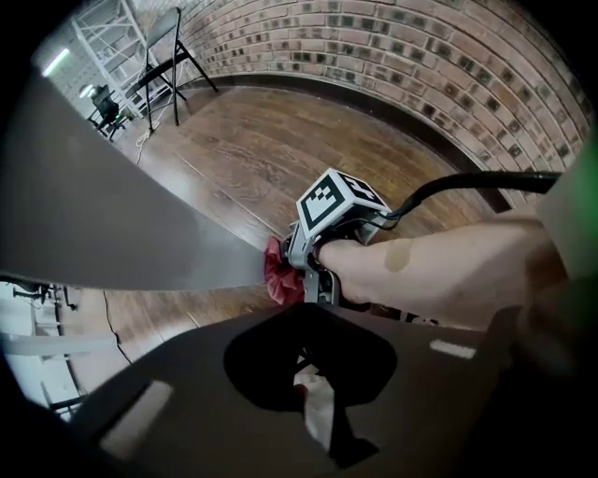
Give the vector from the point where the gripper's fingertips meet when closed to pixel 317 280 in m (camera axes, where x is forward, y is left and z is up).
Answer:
(0.050, -0.010, -0.001)

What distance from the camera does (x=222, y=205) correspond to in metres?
0.394

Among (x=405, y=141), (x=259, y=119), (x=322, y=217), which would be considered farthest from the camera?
(x=259, y=119)

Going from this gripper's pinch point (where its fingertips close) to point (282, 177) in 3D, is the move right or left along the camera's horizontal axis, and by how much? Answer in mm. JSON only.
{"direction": "left", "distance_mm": 66}

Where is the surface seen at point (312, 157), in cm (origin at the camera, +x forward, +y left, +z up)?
(42.5, -3.4, 25.1)

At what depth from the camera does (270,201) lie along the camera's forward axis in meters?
0.388

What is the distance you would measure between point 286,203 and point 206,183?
12.10 inches

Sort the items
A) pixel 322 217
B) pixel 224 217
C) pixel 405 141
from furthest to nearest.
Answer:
pixel 405 141, pixel 224 217, pixel 322 217

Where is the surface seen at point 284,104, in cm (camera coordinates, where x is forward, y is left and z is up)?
(54.0, 8.5, 63.7)

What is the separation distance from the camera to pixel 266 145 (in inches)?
17.87

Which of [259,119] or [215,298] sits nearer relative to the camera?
[215,298]

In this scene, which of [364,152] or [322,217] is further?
[364,152]

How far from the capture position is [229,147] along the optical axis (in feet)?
1.531

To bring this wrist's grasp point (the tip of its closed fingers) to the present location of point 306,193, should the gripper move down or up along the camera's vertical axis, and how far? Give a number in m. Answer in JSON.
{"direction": "up", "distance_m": 0.105}

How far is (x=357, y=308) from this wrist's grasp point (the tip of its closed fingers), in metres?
0.079

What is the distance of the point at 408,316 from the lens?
0.247 meters

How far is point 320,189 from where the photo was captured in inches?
6.22

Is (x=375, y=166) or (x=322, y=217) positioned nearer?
(x=322, y=217)

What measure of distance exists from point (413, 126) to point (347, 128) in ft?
0.964

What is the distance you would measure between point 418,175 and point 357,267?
19.84 inches

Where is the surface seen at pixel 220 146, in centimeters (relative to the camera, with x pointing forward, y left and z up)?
(47.5, 33.1, 36.2)

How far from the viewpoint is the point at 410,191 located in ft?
1.234

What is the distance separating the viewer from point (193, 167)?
0.455m

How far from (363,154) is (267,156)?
32.8cm

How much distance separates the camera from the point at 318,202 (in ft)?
0.507

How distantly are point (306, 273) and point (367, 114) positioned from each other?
2.426ft

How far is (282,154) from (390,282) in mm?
475
